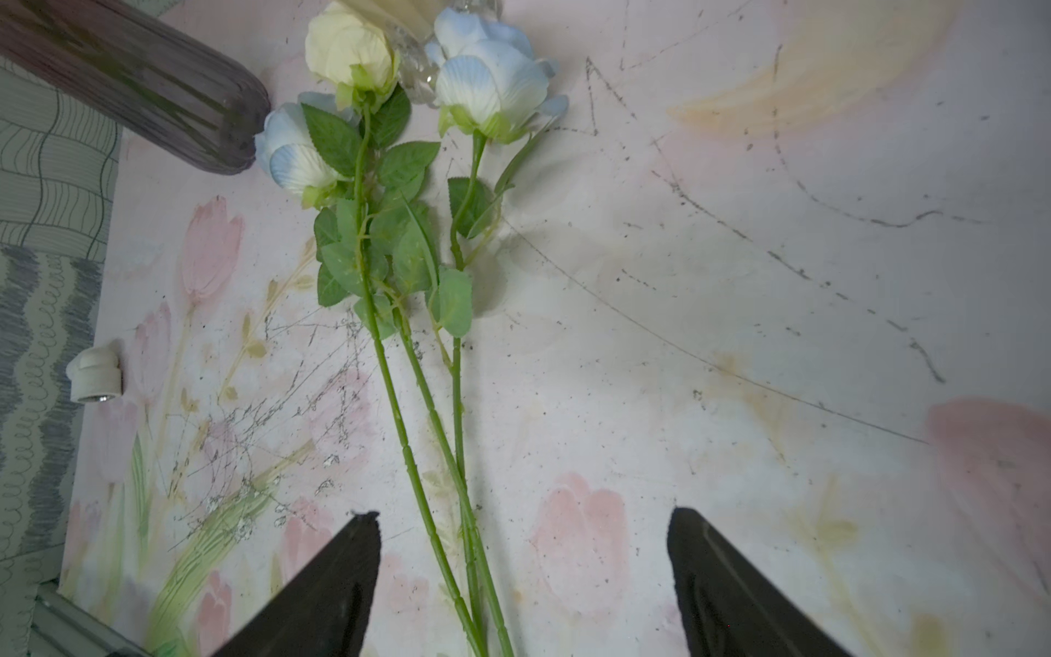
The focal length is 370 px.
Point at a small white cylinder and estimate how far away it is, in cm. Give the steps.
Position in the image: (97, 376)
Opposite edges: (90, 348), (98, 401)
Size in the image = sqrt((98 - 90)**2 + (401 - 348)**2) = 54 px
True size ~ 6.0 cm
Distance from the camera = focal length * true size / size in the image = 370 * 6.0 / 54 = 41.1 cm
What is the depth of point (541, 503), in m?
0.214
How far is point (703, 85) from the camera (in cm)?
20.3
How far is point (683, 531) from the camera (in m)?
0.086
